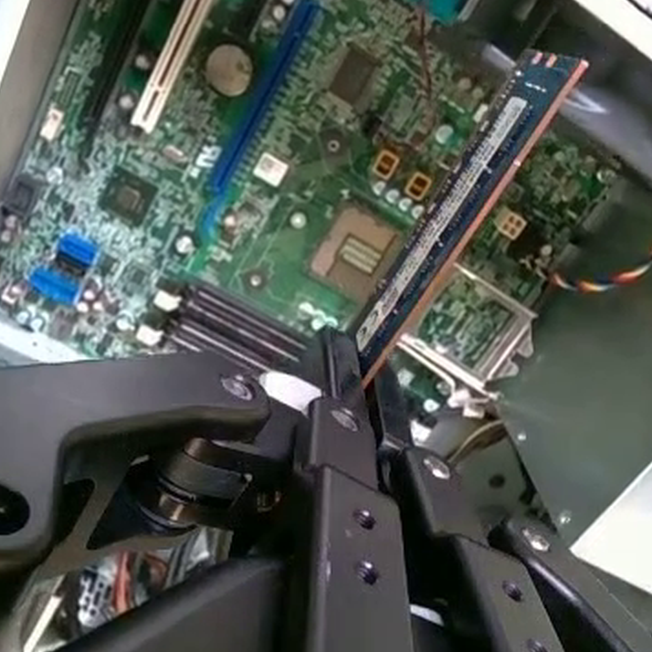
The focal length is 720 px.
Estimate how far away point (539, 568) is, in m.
0.11
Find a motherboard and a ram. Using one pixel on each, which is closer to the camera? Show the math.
Motherboard: pixel (280, 132), depth ≈ 33.1 cm
Ram: pixel (464, 214), depth ≈ 13.4 cm
Depths: 13.4 < 33.1
Closer: ram
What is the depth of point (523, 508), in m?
0.45
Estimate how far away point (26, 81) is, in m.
0.29
